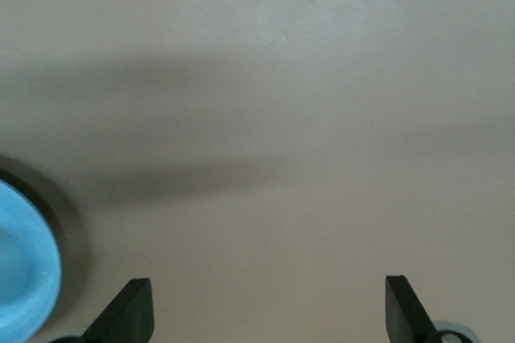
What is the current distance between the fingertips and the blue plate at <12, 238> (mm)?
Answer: Roughly 318 mm.
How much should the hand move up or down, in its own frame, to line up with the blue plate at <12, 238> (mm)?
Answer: Down: 55 mm.
